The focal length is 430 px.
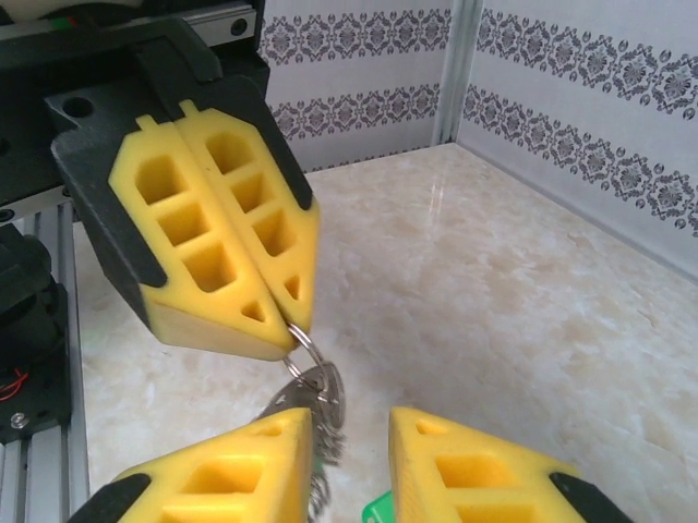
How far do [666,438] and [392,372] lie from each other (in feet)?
0.830

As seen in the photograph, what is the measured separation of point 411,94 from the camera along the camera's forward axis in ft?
2.804

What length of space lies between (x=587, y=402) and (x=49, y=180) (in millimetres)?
455

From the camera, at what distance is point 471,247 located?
60.1 cm

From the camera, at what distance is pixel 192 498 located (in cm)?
5.9

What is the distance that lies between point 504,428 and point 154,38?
1.295 ft

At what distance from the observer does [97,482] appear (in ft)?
1.111

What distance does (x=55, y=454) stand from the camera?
0.356 m

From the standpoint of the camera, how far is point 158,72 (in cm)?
10.3

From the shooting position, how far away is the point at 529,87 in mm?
741

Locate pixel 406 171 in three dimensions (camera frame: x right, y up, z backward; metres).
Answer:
(0.104, 0.172, -0.780)

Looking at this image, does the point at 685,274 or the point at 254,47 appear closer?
the point at 254,47

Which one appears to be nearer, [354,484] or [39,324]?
[354,484]

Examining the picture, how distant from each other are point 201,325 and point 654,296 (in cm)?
60.0

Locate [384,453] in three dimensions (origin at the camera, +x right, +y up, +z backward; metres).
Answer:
(0.030, -0.161, -0.365)

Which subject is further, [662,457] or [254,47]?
[662,457]

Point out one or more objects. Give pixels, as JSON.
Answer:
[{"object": "keyring", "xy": [302, 347]}, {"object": "fine chain", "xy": [324, 452]}]

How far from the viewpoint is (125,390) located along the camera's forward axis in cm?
40.5
